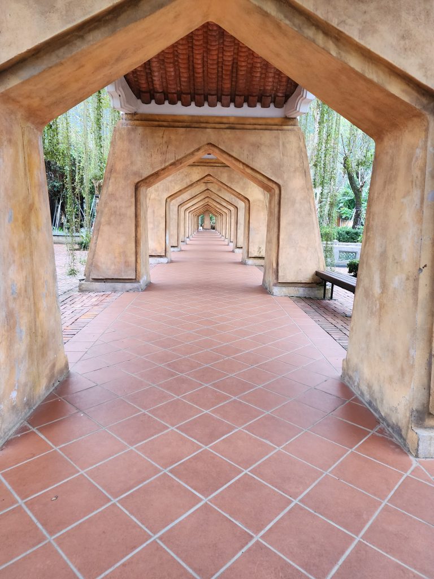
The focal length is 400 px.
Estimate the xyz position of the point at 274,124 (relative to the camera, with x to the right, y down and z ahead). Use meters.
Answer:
(1.18, -3.40, 8.16)

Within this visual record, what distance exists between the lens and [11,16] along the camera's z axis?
2359 millimetres

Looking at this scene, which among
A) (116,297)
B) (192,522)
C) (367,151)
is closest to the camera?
(192,522)

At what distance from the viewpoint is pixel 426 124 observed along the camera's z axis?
8.36 feet

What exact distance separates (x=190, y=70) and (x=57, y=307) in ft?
16.2

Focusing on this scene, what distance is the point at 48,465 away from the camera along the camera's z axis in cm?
247

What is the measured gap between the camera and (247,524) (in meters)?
2.02

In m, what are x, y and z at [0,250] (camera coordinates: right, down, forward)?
(-1.41, -0.25, 2.60)

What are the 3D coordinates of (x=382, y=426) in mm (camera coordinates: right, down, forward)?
(1272, 1047, 3041)

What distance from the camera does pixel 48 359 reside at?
136 inches

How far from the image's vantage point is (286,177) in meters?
8.18

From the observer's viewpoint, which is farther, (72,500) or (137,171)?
(137,171)

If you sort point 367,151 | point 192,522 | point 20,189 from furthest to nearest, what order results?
point 367,151 → point 20,189 → point 192,522

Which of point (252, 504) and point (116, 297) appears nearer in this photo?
point (252, 504)

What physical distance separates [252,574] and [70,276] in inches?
388

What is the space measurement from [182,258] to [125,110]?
760cm

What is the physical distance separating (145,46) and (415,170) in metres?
2.35

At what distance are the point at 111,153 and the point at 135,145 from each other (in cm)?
55

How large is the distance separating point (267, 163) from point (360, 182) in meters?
12.7

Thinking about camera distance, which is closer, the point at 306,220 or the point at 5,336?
the point at 5,336

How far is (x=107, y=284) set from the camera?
8.38 m

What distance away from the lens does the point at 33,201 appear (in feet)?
10.4

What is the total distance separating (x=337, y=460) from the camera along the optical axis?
2.58 metres
